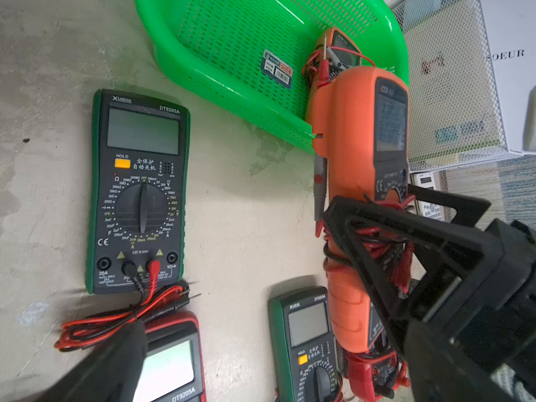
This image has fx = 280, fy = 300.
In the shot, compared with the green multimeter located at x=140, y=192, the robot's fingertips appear lower.
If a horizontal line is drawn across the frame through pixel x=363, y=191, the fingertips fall below it.
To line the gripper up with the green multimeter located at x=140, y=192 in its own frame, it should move 12 cm to the left and 3 cm down.
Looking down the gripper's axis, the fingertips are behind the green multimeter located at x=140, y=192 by 15 cm.
